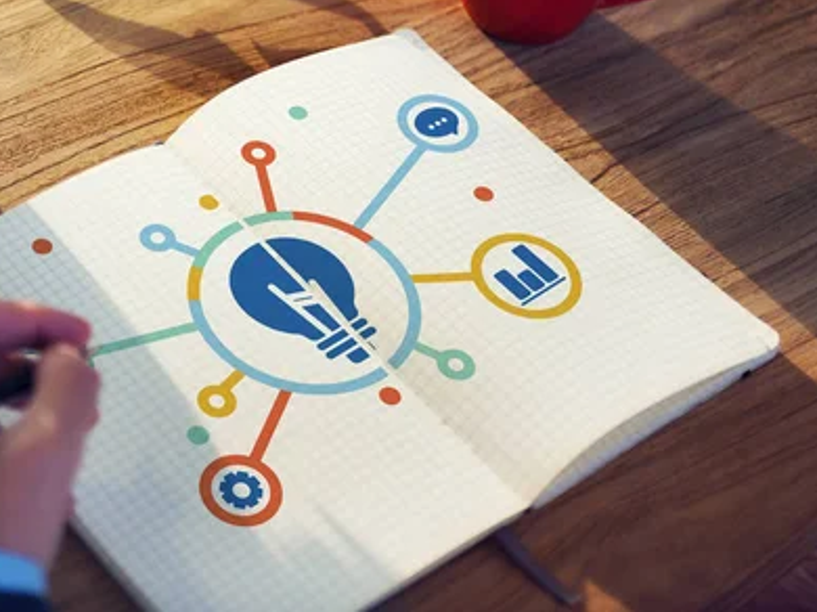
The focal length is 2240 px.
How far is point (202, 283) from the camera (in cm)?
84.8
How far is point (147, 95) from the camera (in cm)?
92.9
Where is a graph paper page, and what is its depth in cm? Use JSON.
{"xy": [474, 256], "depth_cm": 86.4}
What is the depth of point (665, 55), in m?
0.969
